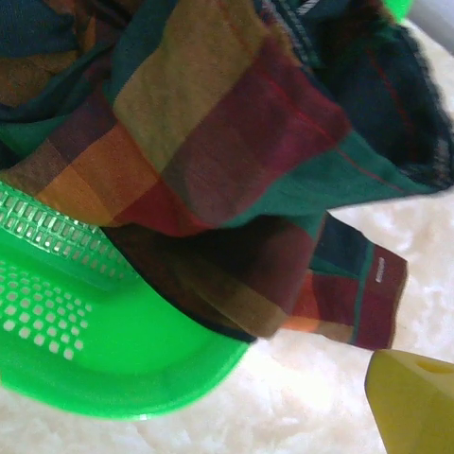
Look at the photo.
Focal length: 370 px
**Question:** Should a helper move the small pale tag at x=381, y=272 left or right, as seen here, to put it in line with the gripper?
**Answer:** left

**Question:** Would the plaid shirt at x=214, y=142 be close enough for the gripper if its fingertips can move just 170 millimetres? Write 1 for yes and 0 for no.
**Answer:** 1

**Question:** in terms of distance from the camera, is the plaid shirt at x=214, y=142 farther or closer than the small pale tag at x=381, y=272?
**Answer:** closer

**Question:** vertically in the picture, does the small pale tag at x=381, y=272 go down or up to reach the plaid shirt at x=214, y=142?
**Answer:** up

